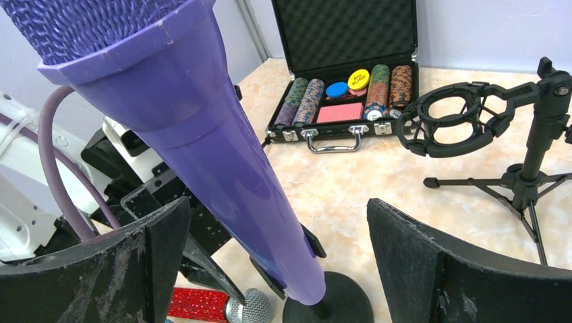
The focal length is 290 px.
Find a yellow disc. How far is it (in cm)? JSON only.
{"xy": [358, 81], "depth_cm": 63.6}
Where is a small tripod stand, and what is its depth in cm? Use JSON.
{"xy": [523, 178], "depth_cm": 31.5}
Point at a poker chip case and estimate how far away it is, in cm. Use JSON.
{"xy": [344, 36], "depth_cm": 66.0}
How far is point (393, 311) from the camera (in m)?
0.11
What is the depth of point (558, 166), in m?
0.39
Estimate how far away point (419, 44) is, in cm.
64.8
